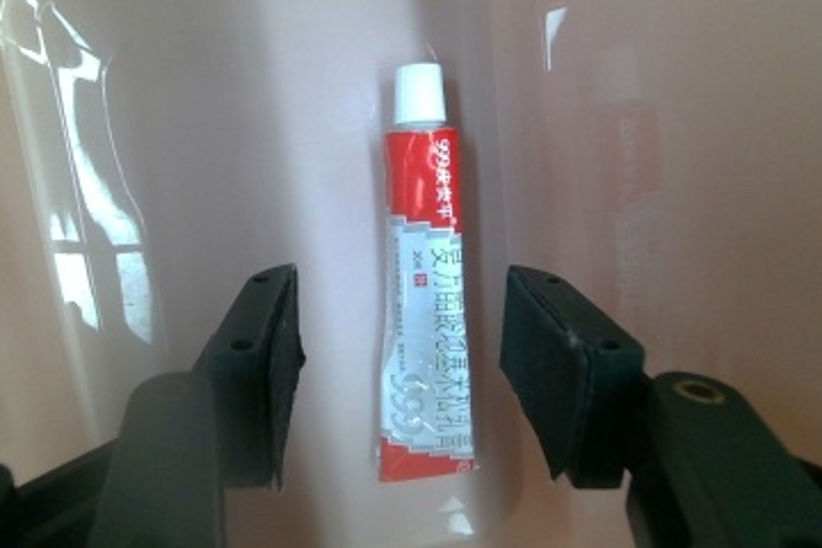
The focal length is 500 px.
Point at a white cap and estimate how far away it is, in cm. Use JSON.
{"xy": [418, 92], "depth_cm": 13.8}
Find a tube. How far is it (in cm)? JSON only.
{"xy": [428, 309], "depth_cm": 14.8}
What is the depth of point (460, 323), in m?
0.15
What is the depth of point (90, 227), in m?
0.15
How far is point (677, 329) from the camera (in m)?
0.18
